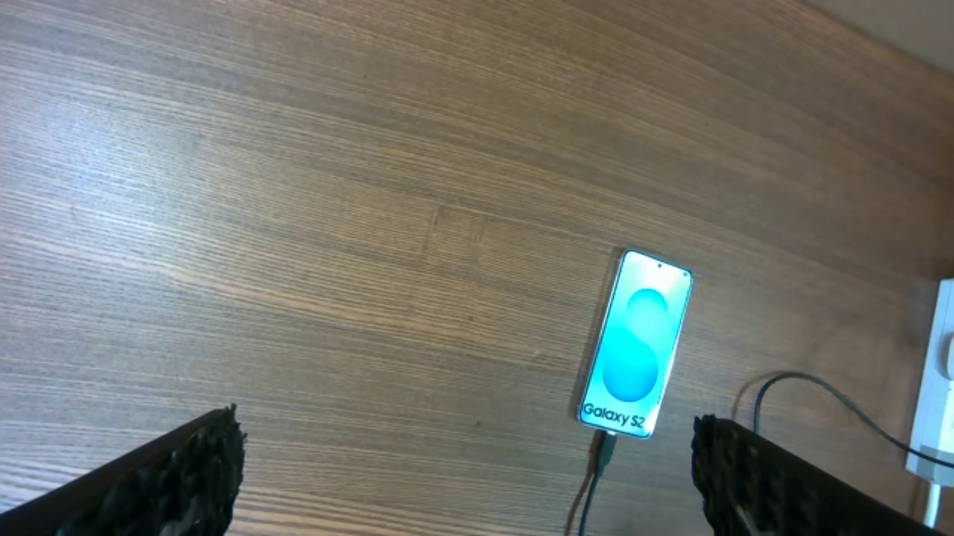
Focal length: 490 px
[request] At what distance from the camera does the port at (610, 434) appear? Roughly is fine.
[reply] around 15 inches
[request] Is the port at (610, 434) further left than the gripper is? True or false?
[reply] false
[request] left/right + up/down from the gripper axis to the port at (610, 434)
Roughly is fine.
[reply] right: 4 inches, down: 9 inches
